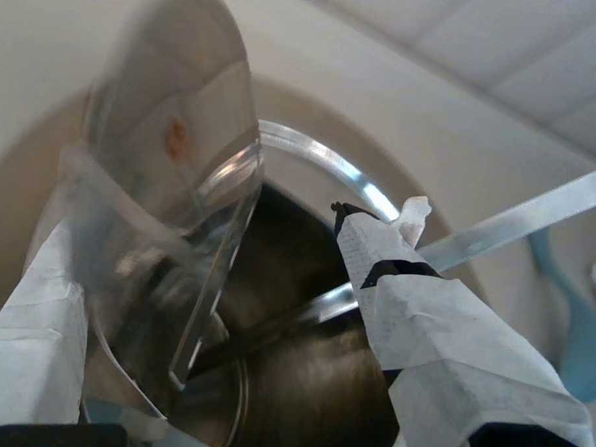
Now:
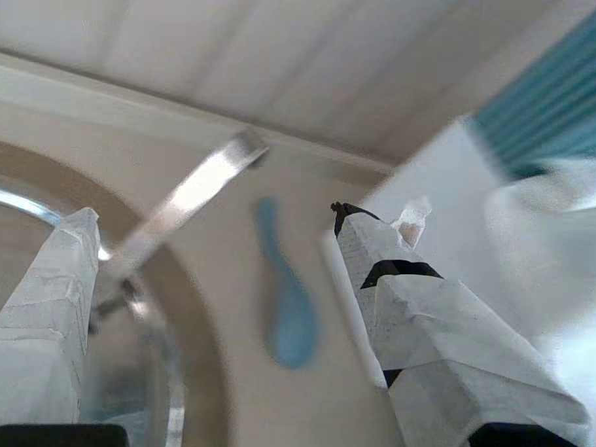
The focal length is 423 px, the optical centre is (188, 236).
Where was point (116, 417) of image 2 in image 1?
hidden
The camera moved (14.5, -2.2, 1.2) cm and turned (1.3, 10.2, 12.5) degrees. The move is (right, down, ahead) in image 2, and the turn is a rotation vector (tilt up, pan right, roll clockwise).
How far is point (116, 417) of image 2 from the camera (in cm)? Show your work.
Match in image 1: hidden, so can't triangulate
Estimated depth: about 22.5 cm
